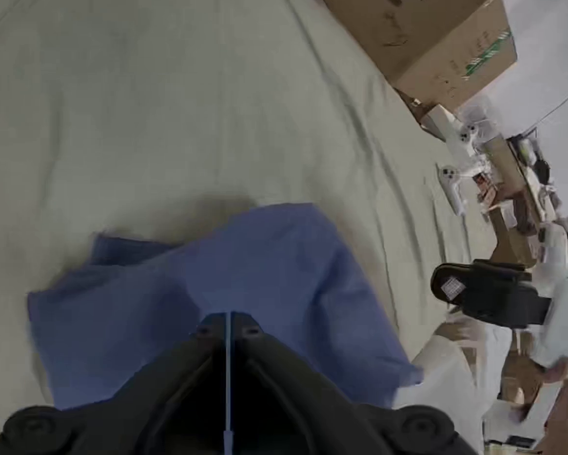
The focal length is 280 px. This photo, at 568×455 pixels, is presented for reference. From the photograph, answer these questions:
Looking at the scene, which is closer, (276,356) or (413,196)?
(276,356)

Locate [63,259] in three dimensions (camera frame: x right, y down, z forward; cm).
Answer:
(-12.1, 2.1, 12.1)

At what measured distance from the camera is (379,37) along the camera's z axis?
29.40 inches

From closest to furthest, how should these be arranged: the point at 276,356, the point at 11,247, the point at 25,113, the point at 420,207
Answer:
1. the point at 276,356
2. the point at 11,247
3. the point at 25,113
4. the point at 420,207

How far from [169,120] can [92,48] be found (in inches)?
4.52

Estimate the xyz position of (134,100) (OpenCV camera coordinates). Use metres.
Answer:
(-0.120, -0.104, 0.188)

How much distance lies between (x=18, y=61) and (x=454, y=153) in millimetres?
1165

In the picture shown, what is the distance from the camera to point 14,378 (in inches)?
3.17

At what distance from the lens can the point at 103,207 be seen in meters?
0.146

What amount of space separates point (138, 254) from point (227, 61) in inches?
10.11

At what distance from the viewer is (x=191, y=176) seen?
197 mm

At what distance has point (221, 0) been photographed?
35.9 centimetres

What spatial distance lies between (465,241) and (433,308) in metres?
0.326

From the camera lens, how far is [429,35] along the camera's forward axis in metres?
0.630

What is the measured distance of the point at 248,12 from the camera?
0.391 m

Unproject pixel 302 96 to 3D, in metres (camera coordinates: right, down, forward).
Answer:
(0.031, -0.177, 0.352)

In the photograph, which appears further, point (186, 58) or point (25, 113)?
point (186, 58)

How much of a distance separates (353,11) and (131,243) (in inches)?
42.21

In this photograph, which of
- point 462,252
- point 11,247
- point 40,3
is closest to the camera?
point 11,247

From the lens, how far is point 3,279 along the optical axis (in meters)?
0.093

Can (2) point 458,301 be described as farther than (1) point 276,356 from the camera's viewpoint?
Yes

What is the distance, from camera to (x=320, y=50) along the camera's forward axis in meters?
0.488

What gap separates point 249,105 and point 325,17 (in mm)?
679
